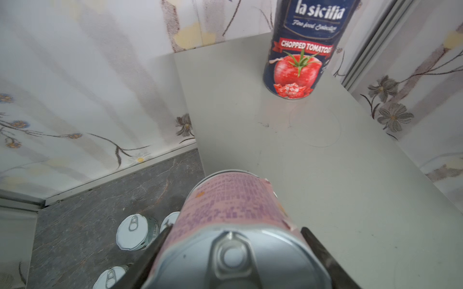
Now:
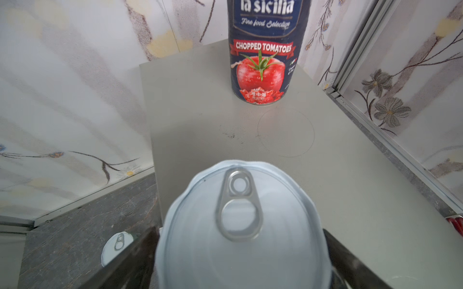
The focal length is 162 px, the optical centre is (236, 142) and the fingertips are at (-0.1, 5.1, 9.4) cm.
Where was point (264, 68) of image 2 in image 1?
[303, 65]
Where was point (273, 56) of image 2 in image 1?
[314, 56]
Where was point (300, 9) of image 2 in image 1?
[347, 16]
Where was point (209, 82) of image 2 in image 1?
[242, 74]
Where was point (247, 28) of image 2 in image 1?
[297, 28]
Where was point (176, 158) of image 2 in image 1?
[218, 141]
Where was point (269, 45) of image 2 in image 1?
[313, 45]
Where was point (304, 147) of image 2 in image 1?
[331, 139]
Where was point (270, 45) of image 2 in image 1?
[314, 45]
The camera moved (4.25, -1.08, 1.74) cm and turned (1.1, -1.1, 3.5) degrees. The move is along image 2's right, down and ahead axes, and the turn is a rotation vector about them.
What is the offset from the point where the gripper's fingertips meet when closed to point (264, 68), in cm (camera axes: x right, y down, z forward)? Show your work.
In image 1: (303, 65)
Lens distortion: small
Corrected for the turn = (303, 65) rotated by (-1.1, 1.1, -3.5) degrees = (301, 64)
Parallax in x = 301 - 264 = 37 px
Pixels from centre = 301 - 236 = 65 px
Depth = (focal length × move right - pixels from centre × move ahead) / parallax = (162 × 4.25 - 65 × 1.74) / 37 = (688.5 - 113.1) / 37 = 575.4 / 37 = 15.6 cm
Right of the camera ≈ 2.7 cm
Down from the camera ≈ -6.7 cm
Offset = (right, down, depth) - fingertips = (2.7, -6.7, 15.6) - (-0.1, 5.1, 9.4) = (2.8, -11.8, 6.2) cm
Between the fingers? no
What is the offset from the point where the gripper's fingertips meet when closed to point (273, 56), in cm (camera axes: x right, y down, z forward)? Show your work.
In image 1: (314, 56)
Lens distortion: small
Corrected for the turn = (314, 56) rotated by (-1.1, 1.1, -3.5) degrees = (312, 55)
Parallax in x = 312 - 273 = 39 px
Pixels from centre = 312 - 236 = 76 px
Depth = (focal length × move right - pixels from centre × move ahead) / parallax = (162 × 4.25 - 76 × 1.74) / 39 = (688.5 - 132.24) / 39 = 556.26 / 39 = 14.3 cm
Right of the camera ≈ 3.2 cm
Down from the camera ≈ -7.1 cm
Offset = (right, down, depth) - fingertips = (3.2, -7.1, 14.3) - (-0.1, 5.1, 9.4) = (3.3, -12.2, 4.9) cm
Between the fingers? no
